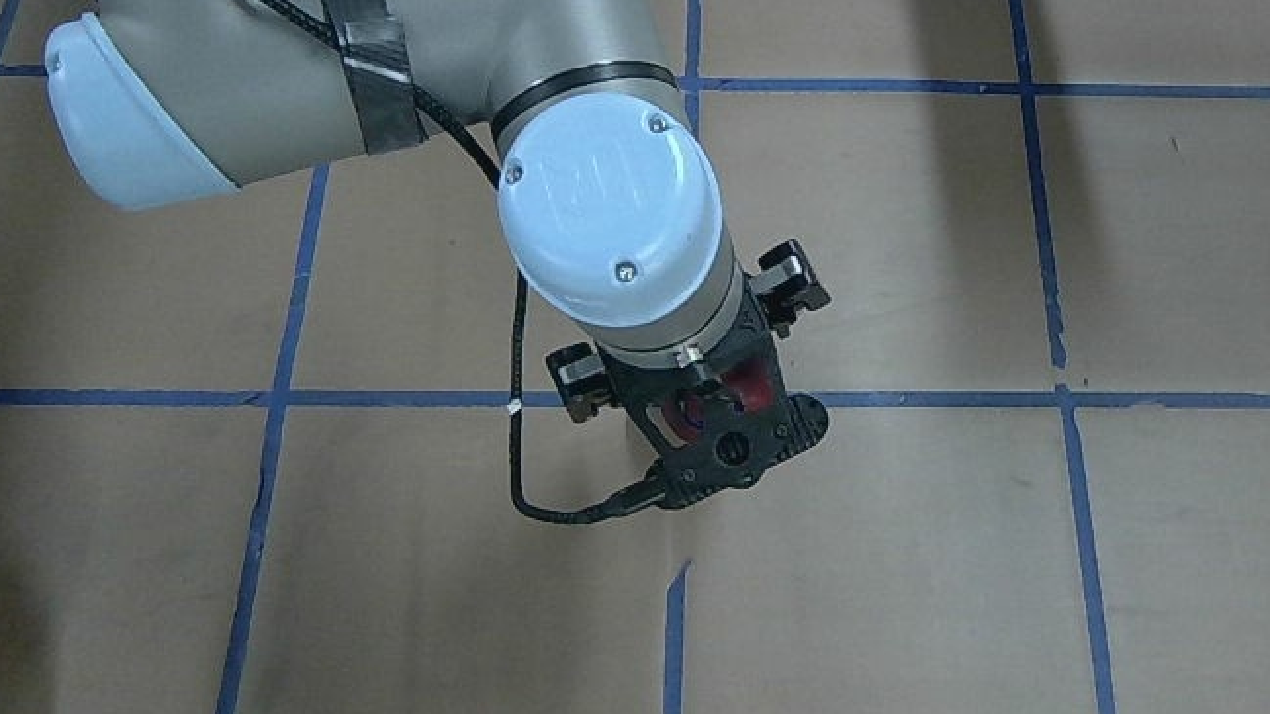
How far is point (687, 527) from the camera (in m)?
0.810
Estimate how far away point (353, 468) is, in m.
0.826
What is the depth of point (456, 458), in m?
0.828
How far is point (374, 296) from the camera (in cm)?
87.8
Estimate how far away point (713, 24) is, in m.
0.997
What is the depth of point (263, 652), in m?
0.768
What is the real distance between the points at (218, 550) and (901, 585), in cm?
39.9
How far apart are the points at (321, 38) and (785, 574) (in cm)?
44.3
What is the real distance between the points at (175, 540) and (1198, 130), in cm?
72.0
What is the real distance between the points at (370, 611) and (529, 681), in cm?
10.1
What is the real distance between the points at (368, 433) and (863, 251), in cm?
33.3
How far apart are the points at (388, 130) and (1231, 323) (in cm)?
59.3
